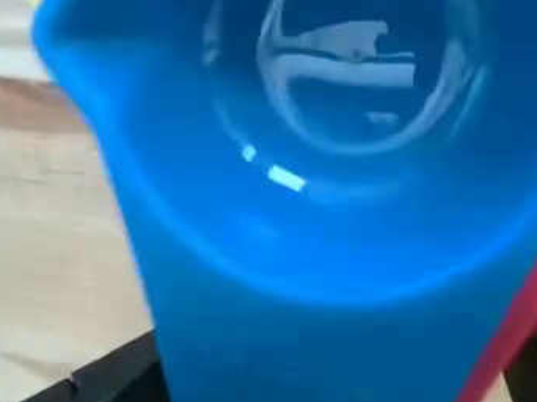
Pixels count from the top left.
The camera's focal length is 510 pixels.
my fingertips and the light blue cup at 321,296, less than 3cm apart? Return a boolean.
False

